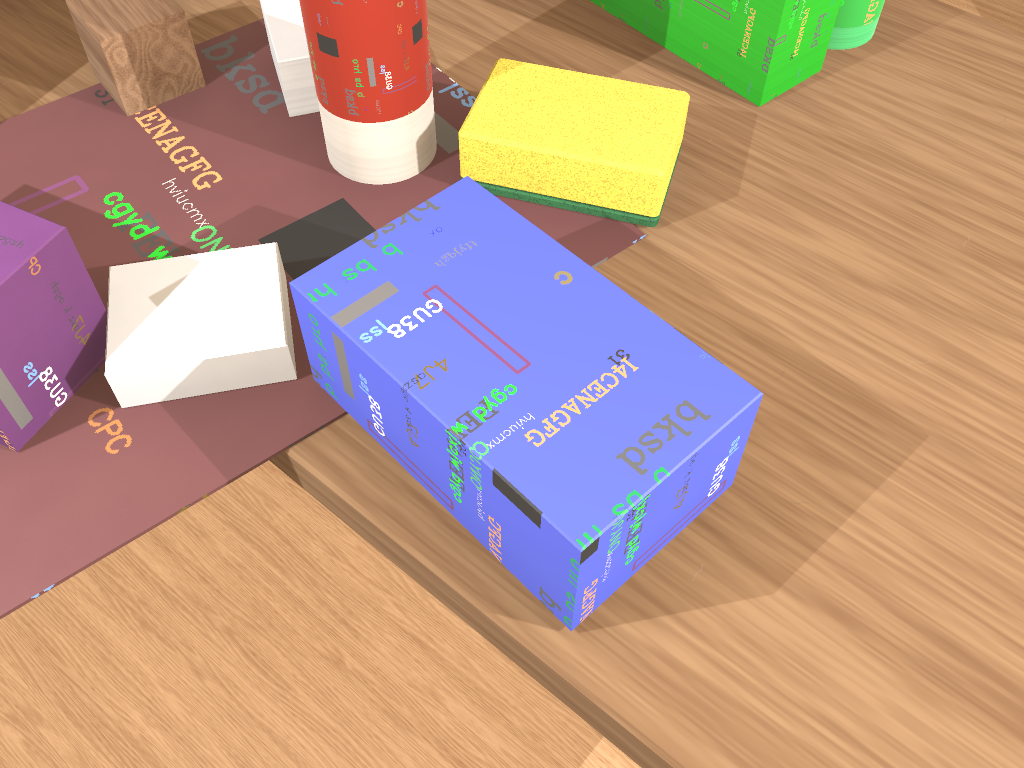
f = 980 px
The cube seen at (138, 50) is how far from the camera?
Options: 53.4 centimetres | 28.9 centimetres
53.4 centimetres

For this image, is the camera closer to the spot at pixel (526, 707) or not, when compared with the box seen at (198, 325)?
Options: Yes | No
No

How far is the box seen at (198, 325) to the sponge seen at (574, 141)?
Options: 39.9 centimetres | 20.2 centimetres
20.2 centimetres

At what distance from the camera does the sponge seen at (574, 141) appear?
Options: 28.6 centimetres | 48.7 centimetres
48.7 centimetres

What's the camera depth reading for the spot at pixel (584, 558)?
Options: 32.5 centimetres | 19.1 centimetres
32.5 centimetres

